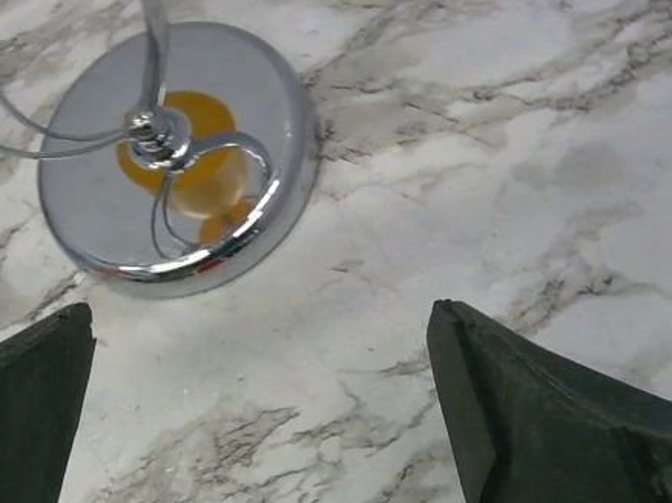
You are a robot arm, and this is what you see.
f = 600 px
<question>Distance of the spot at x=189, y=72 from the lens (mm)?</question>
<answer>Estimated at 295 millimetres.</answer>
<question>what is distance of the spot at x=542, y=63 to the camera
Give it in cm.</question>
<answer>The depth is 28.7 centimetres.</answer>
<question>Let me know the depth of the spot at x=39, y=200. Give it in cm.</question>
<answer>That's 29.2 centimetres.</answer>
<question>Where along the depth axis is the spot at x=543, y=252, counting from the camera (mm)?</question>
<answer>I'd say 261 millimetres.</answer>
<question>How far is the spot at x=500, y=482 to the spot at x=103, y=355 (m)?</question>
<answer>Roughly 0.221 metres.</answer>
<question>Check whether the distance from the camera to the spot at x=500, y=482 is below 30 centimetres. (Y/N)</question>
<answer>Y</answer>
